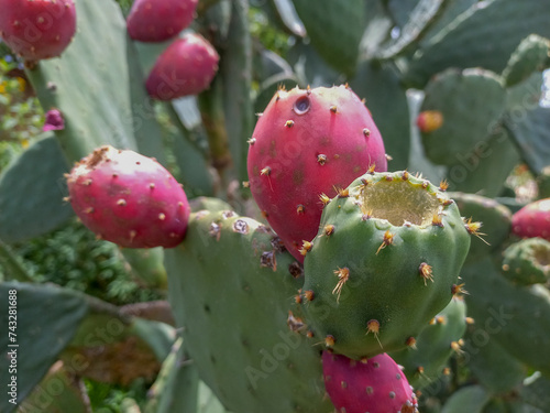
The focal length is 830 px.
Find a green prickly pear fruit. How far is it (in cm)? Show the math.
Pixel: (384, 263)
Edge pixels: (333, 349), (430, 184)
Span in pixels = √((430 - 333)² + (349 - 184)²) = 191 px
Real span ≈ 6.0 cm
Distance = focal length · real span / span in pixels = 830 · 6.0 / 191 = 26.1 cm
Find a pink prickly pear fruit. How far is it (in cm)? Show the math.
Pixel: (309, 158)
Edge pixels: (274, 230), (347, 87)
Span in pixels = √((347 - 274)² + (230 - 87)²) = 161 px
Real span ≈ 5.9 cm
Distance = focal length · real span / span in pixels = 830 · 5.9 / 161 = 30.4 cm
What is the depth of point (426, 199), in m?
0.27
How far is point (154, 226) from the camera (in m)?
0.37
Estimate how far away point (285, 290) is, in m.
0.34
